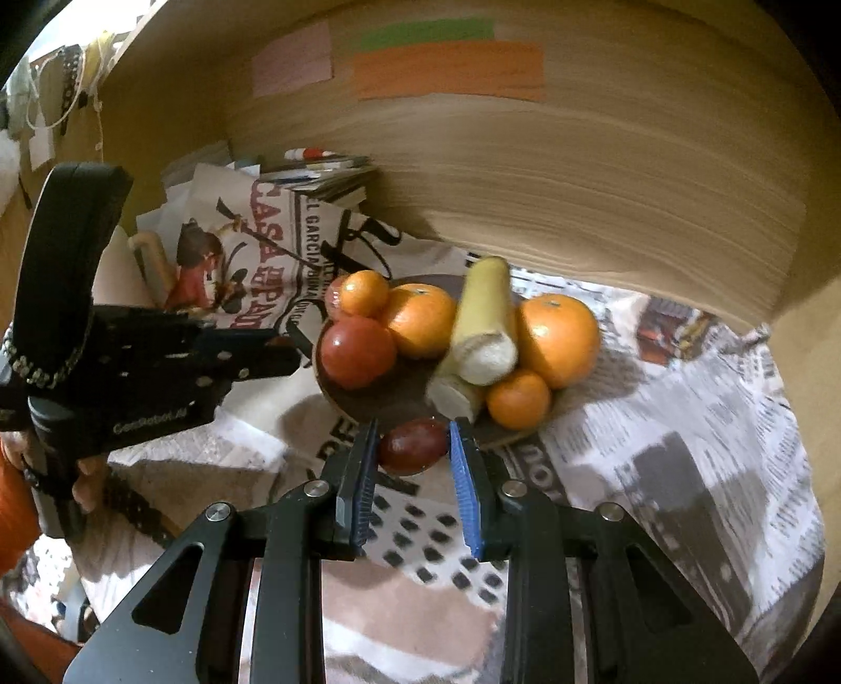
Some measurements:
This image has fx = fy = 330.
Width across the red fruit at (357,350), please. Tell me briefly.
About 4.8 centimetres, judging by the image.

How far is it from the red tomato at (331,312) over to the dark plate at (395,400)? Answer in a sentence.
They're about 8.7 centimetres apart.

